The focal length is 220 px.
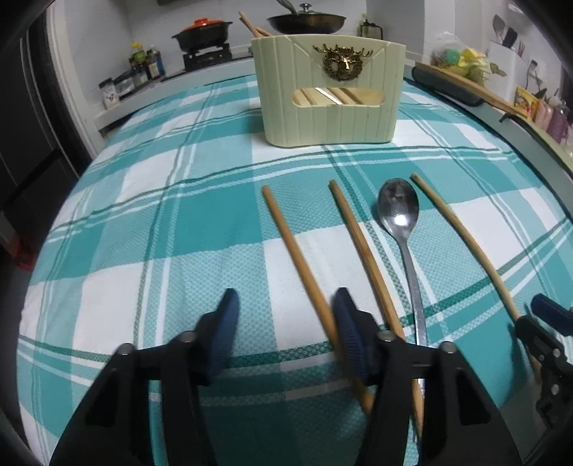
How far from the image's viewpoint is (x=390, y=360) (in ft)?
0.202

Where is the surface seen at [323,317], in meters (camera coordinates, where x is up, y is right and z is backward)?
(-0.043, 0.021, -0.114)

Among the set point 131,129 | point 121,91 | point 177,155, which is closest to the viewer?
point 177,155

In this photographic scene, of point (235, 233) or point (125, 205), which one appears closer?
point (235, 233)

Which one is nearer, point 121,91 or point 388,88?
point 388,88

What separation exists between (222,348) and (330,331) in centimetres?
5.7

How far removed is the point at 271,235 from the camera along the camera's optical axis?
0.155 m

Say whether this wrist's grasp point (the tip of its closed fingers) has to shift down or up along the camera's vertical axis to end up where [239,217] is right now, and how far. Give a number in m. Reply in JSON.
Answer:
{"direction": "up", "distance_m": 0.050}

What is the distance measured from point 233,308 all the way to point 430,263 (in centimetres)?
13.0

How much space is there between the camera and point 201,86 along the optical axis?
50.0cm

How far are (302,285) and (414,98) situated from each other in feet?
1.592

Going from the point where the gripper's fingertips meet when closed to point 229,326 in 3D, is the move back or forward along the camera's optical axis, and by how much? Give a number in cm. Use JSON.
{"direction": "back", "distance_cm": 3.0}

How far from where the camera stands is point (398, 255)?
13.6 cm

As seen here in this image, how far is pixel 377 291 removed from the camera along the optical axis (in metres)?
0.120

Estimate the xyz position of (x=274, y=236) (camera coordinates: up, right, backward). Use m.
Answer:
(0.000, -0.007, -0.154)

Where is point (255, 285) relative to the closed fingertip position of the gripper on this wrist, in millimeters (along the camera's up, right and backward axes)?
(6, -17, -1)

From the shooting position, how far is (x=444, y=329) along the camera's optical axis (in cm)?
9.9

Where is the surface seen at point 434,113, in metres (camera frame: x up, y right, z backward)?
(0.237, 0.285, -0.300)

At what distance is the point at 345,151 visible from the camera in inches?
8.40

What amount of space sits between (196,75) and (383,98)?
56.2cm

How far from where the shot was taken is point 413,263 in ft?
0.428

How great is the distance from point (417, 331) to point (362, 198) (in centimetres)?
11.0

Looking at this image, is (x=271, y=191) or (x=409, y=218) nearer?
(x=409, y=218)

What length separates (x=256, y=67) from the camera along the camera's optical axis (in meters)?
0.169

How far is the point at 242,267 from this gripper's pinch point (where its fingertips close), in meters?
0.032

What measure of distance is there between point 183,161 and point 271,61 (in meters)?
0.153

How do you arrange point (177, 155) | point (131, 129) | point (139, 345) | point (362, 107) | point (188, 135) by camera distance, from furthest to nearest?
point (131, 129) → point (188, 135) → point (177, 155) → point (362, 107) → point (139, 345)
